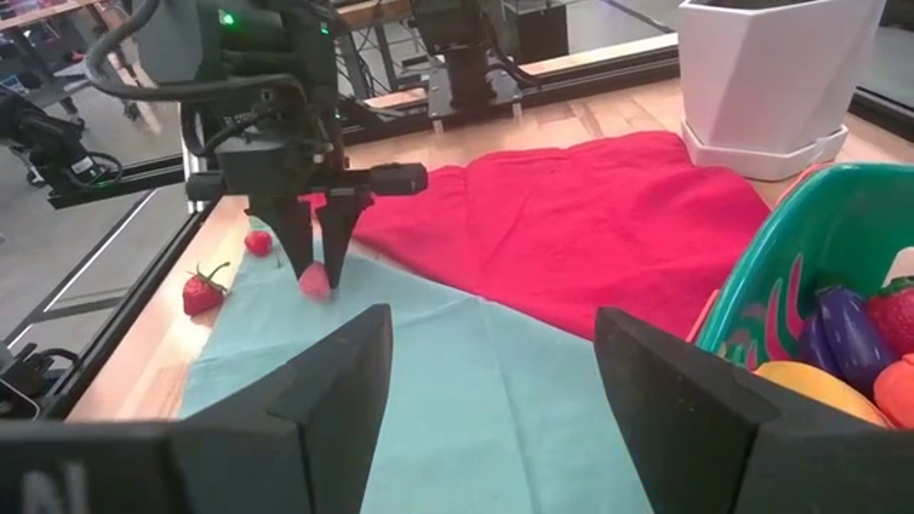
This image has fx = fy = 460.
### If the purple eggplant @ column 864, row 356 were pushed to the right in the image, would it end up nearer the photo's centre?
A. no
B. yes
A.

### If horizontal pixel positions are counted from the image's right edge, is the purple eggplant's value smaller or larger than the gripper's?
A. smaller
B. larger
A.

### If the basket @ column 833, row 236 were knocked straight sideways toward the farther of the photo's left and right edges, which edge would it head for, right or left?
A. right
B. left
B.

